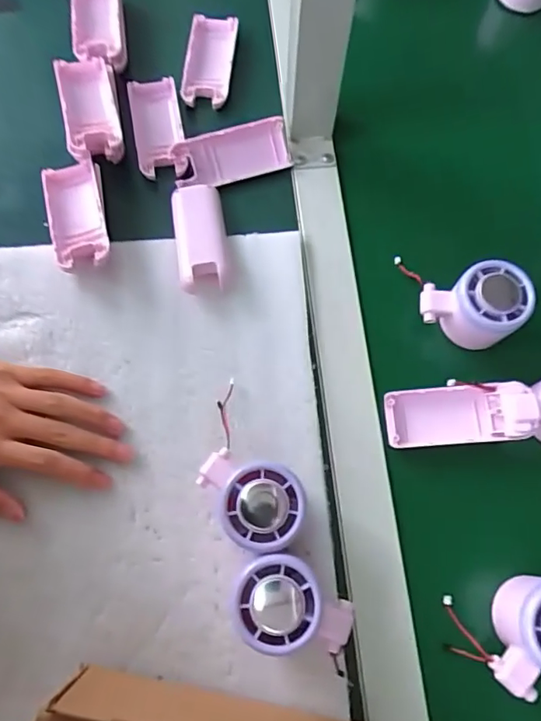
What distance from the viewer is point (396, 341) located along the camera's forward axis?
463 mm

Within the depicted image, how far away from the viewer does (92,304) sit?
1.399ft

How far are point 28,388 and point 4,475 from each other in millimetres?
65

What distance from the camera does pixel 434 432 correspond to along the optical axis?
0.391m

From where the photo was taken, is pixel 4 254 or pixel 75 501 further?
pixel 4 254

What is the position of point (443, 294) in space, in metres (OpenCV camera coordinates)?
(0.135, -0.051, 0.406)

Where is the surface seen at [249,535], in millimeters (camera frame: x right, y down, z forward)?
(-13, 108, 321)

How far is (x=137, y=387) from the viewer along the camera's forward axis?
40.3 cm

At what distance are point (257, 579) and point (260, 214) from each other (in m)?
0.292

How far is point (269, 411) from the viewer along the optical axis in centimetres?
40.0

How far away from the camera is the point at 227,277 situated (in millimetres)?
427

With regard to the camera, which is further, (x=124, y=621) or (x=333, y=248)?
(x=333, y=248)

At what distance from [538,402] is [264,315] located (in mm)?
216

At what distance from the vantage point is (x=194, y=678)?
0.344m

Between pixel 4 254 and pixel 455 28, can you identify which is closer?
pixel 4 254

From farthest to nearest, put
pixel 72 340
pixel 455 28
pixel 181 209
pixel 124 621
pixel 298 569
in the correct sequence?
pixel 455 28 → pixel 181 209 → pixel 72 340 → pixel 124 621 → pixel 298 569

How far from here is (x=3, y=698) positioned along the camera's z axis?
1.128ft

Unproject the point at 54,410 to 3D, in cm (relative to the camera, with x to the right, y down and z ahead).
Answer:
(-15.8, 3.7, 38.0)

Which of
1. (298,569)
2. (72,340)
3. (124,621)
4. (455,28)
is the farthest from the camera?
(455,28)

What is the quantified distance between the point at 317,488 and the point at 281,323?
0.430 ft

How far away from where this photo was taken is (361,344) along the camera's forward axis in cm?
44.8

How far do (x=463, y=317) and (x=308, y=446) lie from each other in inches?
6.05

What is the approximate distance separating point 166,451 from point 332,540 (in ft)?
0.454
